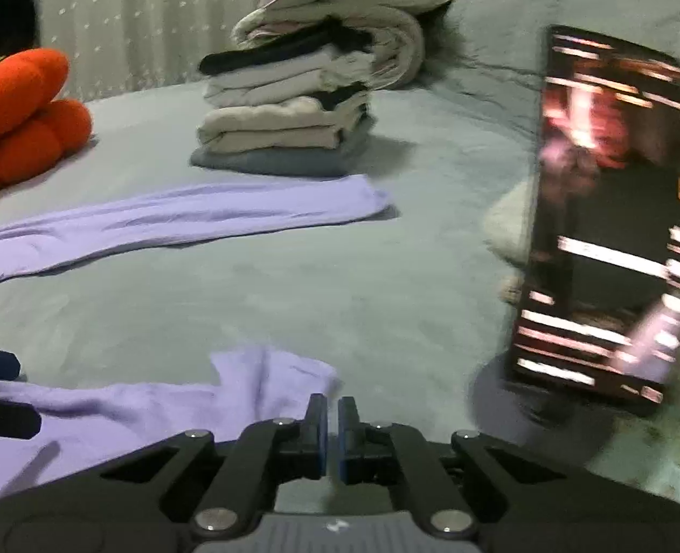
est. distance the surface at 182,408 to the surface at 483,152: 48.2 cm.
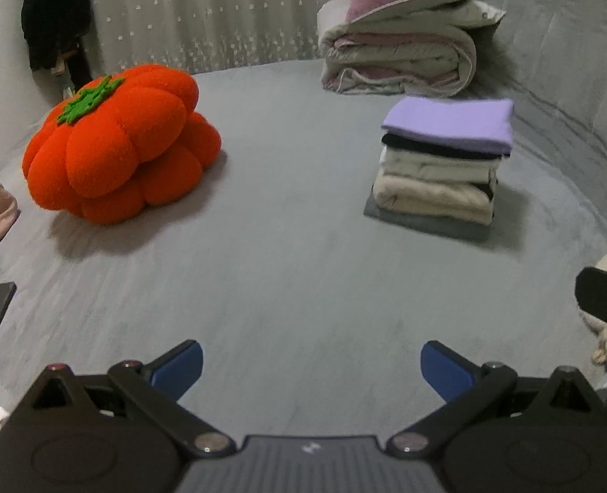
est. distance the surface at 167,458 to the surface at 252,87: 121.2 cm.
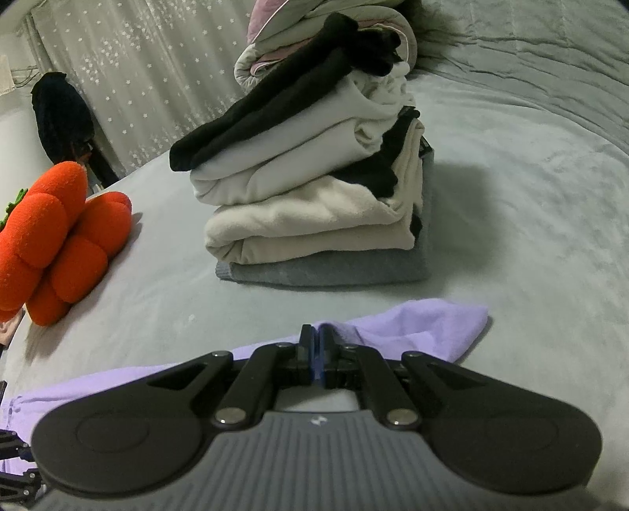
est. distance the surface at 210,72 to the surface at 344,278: 218.8 cm.
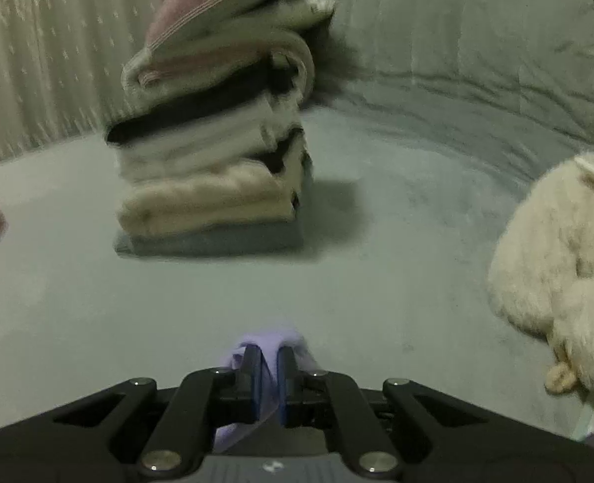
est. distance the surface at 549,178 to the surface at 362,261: 20.2 cm.
